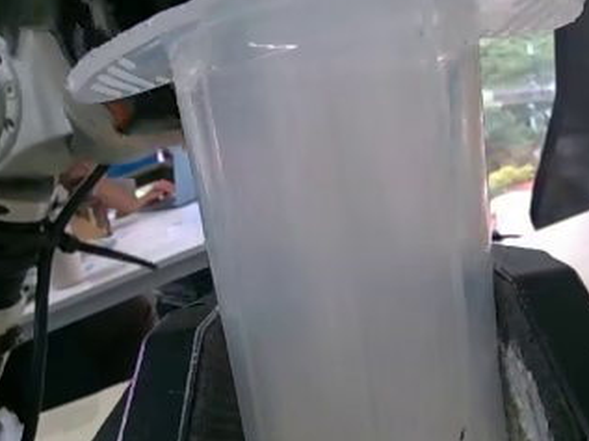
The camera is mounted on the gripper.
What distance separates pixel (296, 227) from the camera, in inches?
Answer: around 3.0in
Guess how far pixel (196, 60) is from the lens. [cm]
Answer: around 7.9cm
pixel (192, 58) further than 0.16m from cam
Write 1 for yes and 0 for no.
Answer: 0
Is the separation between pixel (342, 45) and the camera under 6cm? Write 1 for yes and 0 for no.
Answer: 0
